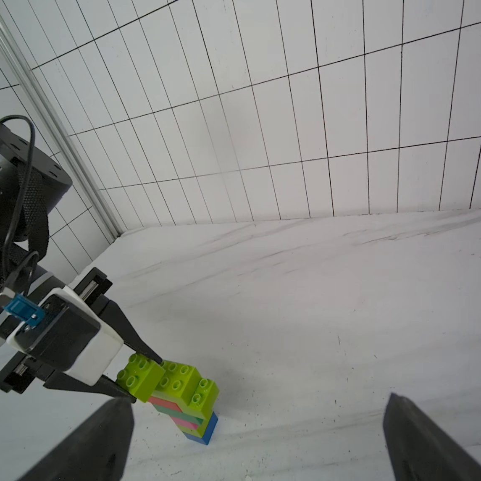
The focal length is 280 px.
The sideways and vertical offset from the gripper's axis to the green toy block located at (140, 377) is 5 inches to the left and 5 inches down.
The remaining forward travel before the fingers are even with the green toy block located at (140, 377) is 5 inches.
